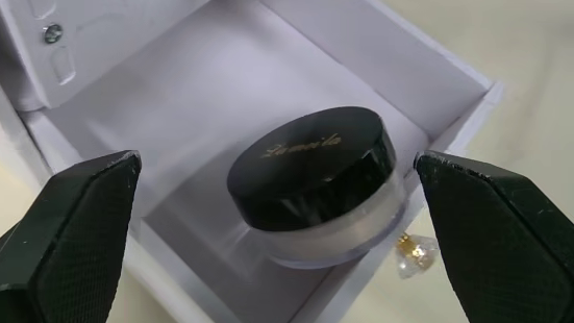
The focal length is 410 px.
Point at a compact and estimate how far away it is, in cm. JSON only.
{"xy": [316, 188], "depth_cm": 11.3}
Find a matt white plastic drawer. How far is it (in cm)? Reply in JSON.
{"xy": [293, 44], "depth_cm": 21.3}
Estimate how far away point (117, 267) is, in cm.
8.4
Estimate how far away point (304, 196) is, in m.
0.11
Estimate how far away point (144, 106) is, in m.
0.19
